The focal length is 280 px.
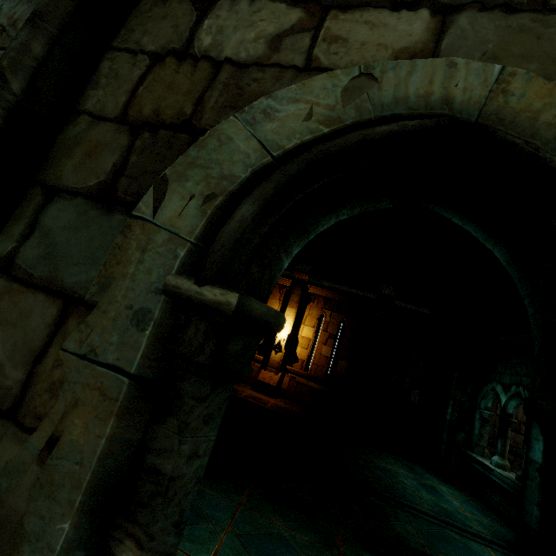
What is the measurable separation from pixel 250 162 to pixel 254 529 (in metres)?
4.09

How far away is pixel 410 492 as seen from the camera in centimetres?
606

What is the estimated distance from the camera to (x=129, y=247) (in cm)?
77

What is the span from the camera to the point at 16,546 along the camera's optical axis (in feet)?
1.99

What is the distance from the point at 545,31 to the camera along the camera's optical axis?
77 cm

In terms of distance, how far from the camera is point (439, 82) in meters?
0.77

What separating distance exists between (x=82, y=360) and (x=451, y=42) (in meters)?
1.34

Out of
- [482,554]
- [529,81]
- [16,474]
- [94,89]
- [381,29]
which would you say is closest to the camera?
[16,474]

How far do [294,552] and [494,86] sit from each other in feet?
14.0

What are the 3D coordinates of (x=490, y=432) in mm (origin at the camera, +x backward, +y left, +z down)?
(-10383, -7933, 5759)

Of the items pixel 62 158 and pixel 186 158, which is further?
pixel 62 158

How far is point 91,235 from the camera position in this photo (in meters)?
0.81

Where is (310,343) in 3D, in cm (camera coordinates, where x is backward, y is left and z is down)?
(-1217, -143, 287)

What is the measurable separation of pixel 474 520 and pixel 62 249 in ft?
27.6

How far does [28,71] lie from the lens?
2.71 feet

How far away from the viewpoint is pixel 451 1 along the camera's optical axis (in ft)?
2.81

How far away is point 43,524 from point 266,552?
3.36 m

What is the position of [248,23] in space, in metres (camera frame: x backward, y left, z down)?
(-0.95, 0.10, -0.87)

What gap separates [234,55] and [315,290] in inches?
470

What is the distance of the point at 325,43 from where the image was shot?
87cm

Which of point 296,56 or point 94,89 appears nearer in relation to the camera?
point 296,56

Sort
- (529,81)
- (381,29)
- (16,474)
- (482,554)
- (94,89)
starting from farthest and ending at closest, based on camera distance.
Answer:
(482,554), (94,89), (381,29), (529,81), (16,474)

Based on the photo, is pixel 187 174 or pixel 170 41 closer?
pixel 187 174
